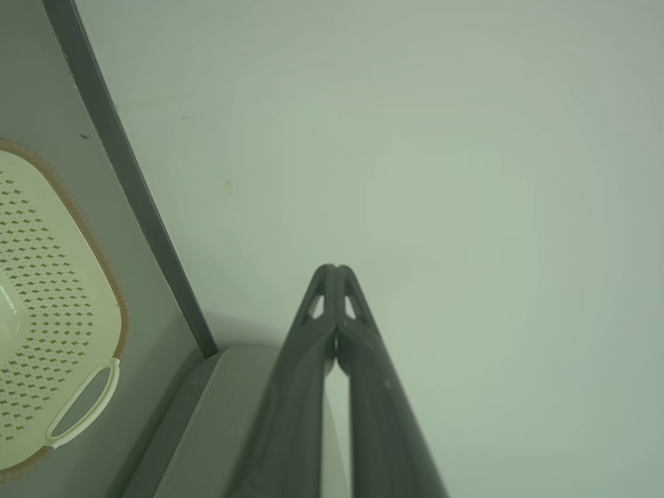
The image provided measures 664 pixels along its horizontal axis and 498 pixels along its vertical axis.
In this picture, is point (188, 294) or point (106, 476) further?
point (188, 294)

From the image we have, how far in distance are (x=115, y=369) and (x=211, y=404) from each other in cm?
31.0

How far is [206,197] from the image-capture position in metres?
0.636

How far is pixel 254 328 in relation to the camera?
30.88 inches

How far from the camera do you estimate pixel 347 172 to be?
0.584 metres

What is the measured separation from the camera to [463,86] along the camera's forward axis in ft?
1.629

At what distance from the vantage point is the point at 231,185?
0.619 m

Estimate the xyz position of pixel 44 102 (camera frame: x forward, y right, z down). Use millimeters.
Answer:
(498, -437, -224)

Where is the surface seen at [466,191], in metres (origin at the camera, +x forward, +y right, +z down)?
(0.567, 0.229, -0.096)

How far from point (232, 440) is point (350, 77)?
2.161ft

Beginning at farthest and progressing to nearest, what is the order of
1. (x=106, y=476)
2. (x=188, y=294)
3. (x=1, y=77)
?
(x=188, y=294) > (x=106, y=476) > (x=1, y=77)

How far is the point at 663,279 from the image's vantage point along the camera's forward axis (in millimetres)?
579

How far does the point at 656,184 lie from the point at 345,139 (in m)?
0.495

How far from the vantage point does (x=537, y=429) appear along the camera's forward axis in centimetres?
82.3

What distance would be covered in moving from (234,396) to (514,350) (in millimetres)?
610

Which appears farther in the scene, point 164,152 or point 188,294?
point 188,294

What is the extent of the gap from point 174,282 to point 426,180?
56.5 centimetres

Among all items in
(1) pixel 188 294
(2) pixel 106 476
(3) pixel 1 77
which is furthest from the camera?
(1) pixel 188 294

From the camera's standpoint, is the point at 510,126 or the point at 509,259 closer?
the point at 510,126

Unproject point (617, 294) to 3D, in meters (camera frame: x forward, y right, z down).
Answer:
(0.608, 0.538, 0.085)

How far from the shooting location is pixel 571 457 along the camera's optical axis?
86.5cm

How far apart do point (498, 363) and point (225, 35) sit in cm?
82.0

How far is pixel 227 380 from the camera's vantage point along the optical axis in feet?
2.413
